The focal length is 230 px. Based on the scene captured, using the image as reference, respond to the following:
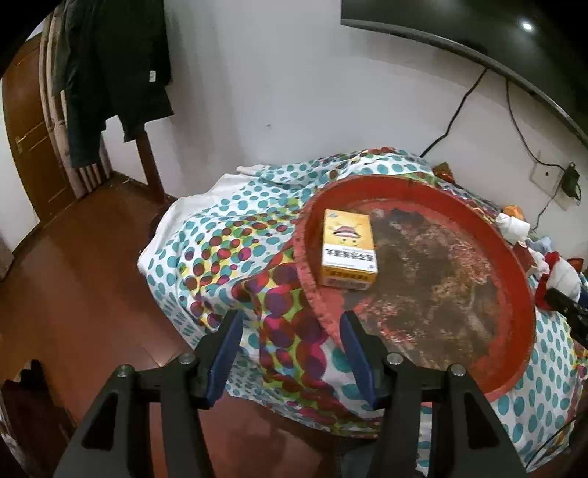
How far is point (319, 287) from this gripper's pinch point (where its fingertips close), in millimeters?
86

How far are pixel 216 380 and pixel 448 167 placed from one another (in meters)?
0.589

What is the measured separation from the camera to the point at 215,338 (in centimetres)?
8.8

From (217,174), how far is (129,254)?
2.334ft

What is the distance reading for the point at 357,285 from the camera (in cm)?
20.5

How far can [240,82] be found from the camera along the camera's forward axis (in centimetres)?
54.8

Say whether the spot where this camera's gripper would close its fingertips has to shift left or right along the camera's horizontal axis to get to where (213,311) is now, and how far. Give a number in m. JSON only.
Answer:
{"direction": "left", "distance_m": 0.117}

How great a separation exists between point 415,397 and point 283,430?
2.534 ft

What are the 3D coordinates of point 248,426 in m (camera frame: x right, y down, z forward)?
(-0.140, 0.587, 0.595)

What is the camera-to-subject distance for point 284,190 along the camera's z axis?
0.601m

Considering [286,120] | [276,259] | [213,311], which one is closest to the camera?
[276,259]

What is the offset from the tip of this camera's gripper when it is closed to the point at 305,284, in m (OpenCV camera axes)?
(0.012, -0.011, 0.041)

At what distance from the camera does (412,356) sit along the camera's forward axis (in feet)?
0.536

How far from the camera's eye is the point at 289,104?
53.7 cm

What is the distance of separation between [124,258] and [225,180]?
2.948ft

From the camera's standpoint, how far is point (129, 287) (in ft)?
2.982

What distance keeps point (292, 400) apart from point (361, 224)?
238mm

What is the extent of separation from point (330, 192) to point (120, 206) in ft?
5.814

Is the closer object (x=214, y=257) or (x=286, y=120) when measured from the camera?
(x=214, y=257)

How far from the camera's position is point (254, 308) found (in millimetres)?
238

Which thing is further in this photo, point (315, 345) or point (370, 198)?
point (370, 198)

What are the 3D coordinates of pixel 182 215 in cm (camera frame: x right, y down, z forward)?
(-25.6, -9.2, 48.9)

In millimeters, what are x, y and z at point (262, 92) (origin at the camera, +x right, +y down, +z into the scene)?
(-82, -480, 545)

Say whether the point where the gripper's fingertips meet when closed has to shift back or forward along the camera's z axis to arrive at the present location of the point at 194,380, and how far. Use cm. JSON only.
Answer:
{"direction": "back", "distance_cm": 6.5}

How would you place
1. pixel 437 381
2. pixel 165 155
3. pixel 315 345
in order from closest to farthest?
pixel 437 381 → pixel 315 345 → pixel 165 155

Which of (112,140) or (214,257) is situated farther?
(112,140)

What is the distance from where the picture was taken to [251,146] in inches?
27.65
